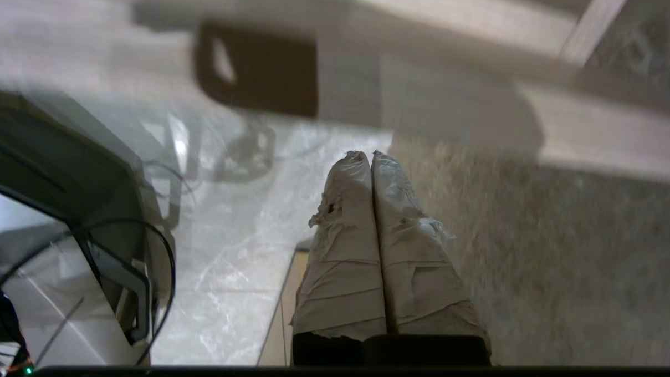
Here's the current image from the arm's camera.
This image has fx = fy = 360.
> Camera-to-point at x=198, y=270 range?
Roughly 76.0 cm.
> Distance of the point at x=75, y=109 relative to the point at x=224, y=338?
Looks like 62.3 cm.
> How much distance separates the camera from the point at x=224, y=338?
Maybe 89.1 cm.
